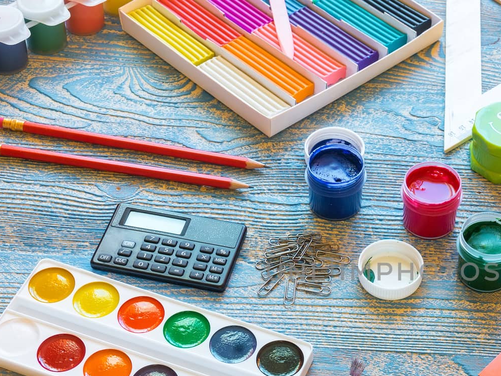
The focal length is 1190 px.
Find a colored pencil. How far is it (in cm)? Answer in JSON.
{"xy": [125, 143], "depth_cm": 80.6}
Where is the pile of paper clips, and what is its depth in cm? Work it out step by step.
Position in the image: (300, 266)
Edge pixels: (261, 273), (350, 257)
Apparent span = √((350 − 261)² + (273 − 257)²) = 90 px
Real span ≈ 5.7 cm
Distance from the camera = focal length × real span ÷ apparent span = 1190 × 5.7 ÷ 90 = 75.4 cm
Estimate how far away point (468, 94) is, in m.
0.84
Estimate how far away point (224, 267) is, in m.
0.75
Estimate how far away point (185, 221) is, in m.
0.77
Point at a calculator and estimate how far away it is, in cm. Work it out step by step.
Position in the image: (171, 247)
Edge pixels: (101, 239), (237, 254)
Apparent span = √((237 − 101)² + (254 − 239)²) = 137 px
Real span ≈ 8.6 cm
Distance from the camera = focal length × real span ÷ apparent span = 1190 × 8.6 ÷ 137 = 74.7 cm
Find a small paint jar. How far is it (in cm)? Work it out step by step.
Position in the image: (488, 251)
Edge pixels: (480, 290), (494, 212)
Apparent span = √((494 − 480)² + (290 − 212)²) = 79 px
Real span ≈ 4.9 cm
Distance from the camera = focal length × real span ÷ apparent span = 1190 × 4.9 ÷ 79 = 73.8 cm
